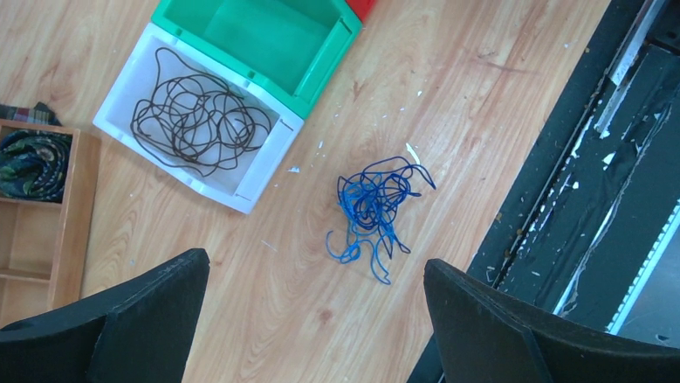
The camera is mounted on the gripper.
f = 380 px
The remaining forward travel before the fingers are even with the wooden divided tray at [23, 279] is 12 cm.
The left-right offset of the wooden divided tray at [23, 279] with respect to the end effector is 33 cm left.
